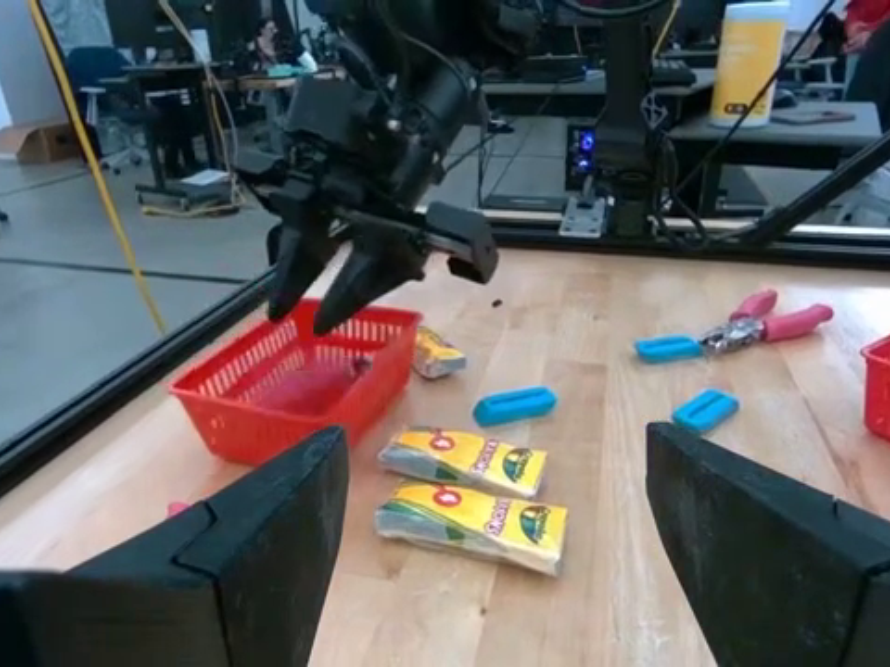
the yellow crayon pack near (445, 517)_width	0.031 meters
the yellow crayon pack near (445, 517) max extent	0.091 meters
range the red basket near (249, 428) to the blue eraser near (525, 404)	0.183 meters
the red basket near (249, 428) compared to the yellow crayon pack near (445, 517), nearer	the yellow crayon pack
